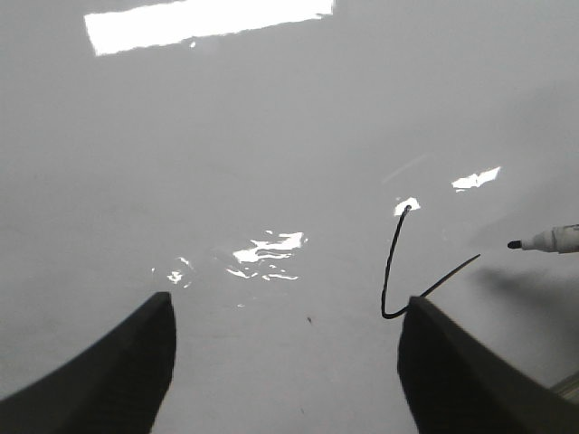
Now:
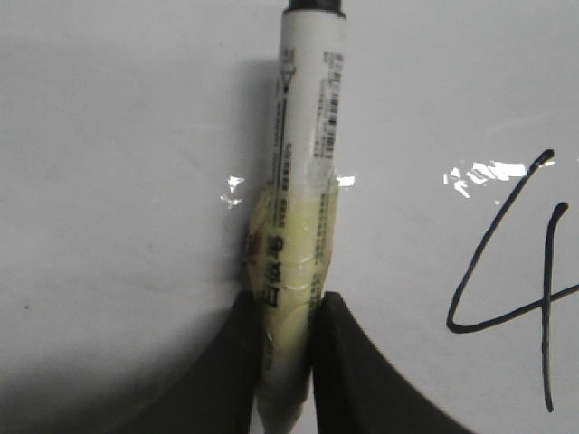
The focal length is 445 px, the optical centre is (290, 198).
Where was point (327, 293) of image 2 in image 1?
on the gripper
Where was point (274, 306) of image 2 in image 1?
moved
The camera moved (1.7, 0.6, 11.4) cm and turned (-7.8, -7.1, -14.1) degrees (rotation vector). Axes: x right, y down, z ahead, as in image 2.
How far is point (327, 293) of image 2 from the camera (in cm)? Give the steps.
Same point in image 1: it moves with the camera, so can't triangulate
Estimated depth ≈ 11.3 cm
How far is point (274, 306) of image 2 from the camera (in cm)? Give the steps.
Same point in image 1: it moved, so can't triangulate
Estimated depth ≈ 10.2 cm
